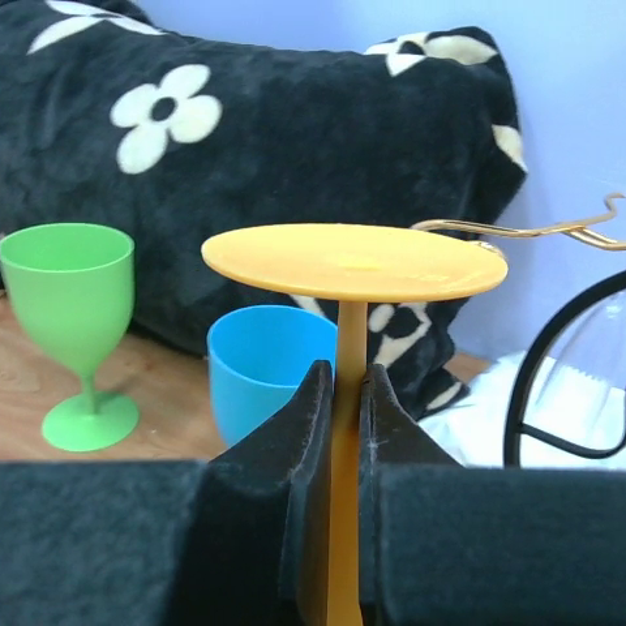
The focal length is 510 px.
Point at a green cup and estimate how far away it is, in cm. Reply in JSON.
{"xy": [68, 273], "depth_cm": 32.7}
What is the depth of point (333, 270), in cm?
12.2
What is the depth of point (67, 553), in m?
0.030
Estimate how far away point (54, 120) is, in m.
0.450
